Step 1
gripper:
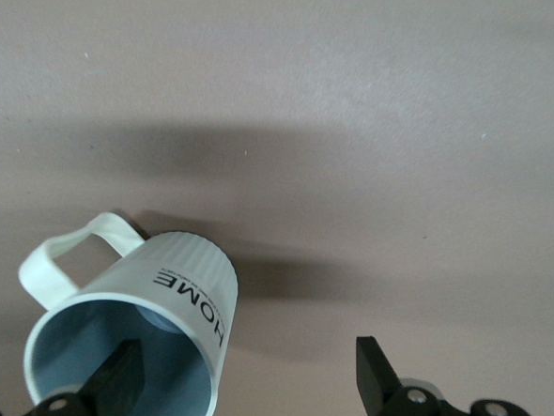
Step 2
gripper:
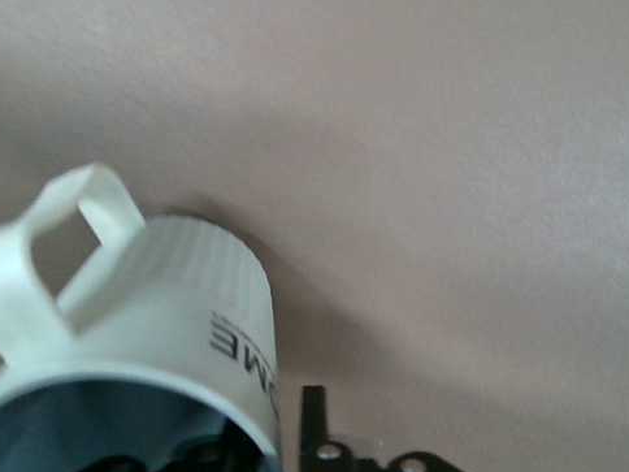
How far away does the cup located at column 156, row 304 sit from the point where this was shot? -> Close to 13.5 cm.
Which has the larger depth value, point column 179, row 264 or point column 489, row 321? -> Point column 489, row 321 is deeper.
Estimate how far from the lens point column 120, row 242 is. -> Its depth is about 18.1 cm.
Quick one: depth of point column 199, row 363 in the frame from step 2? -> The depth is 11.8 cm.
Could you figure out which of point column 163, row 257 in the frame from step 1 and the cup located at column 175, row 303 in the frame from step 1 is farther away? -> It's point column 163, row 257 in the frame from step 1.
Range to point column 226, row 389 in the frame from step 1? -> 25.5 cm.
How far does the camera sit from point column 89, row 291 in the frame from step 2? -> About 14.3 cm.
